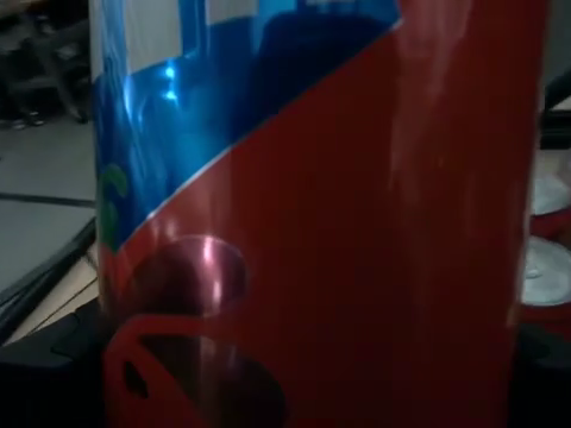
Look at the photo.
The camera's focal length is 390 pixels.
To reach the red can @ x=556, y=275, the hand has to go right.
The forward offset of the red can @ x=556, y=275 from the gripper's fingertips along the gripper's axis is 3.7 inches.
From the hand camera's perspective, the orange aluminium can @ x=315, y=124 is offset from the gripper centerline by 2.0 inches up.
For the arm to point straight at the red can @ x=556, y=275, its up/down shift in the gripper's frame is 1.9 inches down.
